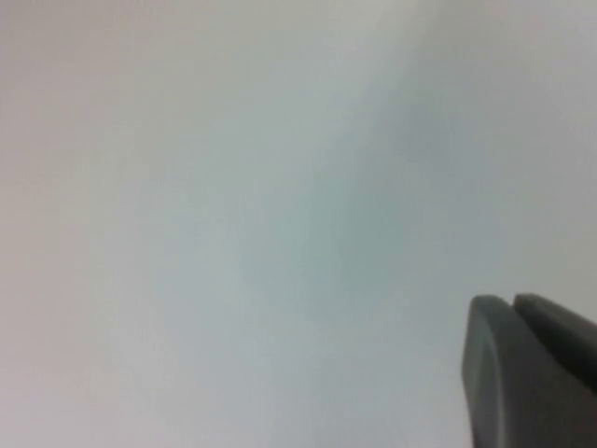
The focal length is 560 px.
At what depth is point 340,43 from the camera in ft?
0.90

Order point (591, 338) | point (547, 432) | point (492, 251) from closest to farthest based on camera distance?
point (547, 432)
point (591, 338)
point (492, 251)

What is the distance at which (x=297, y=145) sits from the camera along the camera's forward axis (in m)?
0.28

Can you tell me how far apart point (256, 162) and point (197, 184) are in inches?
1.24

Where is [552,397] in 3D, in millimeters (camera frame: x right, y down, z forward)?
(35, 22, 76)

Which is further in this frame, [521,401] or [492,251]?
[492,251]

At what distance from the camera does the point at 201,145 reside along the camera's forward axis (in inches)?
10.92

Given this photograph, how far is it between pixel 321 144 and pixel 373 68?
0.04 meters

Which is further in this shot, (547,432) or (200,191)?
(200,191)

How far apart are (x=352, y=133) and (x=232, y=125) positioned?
0.192 ft

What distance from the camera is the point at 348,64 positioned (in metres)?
0.27

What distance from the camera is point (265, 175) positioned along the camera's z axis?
0.905 ft

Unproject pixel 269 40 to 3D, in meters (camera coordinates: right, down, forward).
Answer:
(-0.010, -0.093, 0.275)

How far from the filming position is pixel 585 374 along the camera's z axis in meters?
0.09

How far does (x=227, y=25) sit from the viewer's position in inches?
10.88

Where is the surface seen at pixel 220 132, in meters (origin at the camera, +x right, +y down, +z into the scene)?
(-0.034, -0.048, 0.276)

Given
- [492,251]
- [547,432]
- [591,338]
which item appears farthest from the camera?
[492,251]

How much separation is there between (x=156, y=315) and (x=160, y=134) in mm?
90

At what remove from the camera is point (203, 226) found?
10.98 inches

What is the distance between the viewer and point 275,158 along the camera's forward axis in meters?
0.28

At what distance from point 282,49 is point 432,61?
73mm

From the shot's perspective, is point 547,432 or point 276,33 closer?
point 547,432

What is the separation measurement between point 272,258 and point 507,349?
192mm
